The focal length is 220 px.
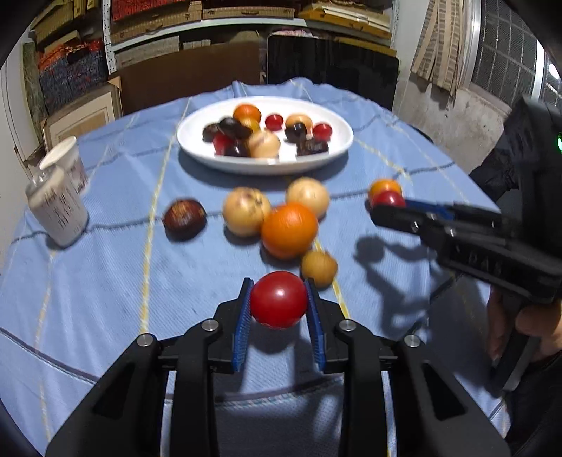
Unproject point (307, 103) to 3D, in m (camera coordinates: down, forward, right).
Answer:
(-0.242, 0.354, 0.056)

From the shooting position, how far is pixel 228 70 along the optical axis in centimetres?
96.1

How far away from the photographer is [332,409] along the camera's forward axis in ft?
0.346

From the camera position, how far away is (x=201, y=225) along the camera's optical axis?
18.9 cm

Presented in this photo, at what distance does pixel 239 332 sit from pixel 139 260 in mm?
150

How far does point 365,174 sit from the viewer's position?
0.267 meters

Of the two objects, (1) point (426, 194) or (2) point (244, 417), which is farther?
(1) point (426, 194)

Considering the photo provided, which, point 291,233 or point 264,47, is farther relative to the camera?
point 264,47

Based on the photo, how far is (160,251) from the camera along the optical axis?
0.588 feet

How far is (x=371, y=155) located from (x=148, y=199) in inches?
12.35

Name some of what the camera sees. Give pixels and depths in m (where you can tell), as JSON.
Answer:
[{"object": "white cup", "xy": [67, 163]}, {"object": "dark fruit", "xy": [184, 220], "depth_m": 0.178}, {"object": "white plate", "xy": [336, 152], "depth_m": 0.230}, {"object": "red tomato", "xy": [278, 299], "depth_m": 0.100}, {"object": "drink can", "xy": [58, 211]}, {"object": "small tan fruit", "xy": [319, 268], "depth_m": 0.154}]

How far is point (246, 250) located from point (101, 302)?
0.485 ft

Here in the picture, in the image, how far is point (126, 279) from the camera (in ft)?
0.519

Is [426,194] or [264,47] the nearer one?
[426,194]

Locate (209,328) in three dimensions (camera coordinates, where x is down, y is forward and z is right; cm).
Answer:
(3.7, 7.4, -2.6)

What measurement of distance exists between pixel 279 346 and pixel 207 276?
8.0 cm

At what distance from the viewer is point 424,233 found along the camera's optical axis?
0.108m

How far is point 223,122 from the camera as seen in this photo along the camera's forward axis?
22.5cm
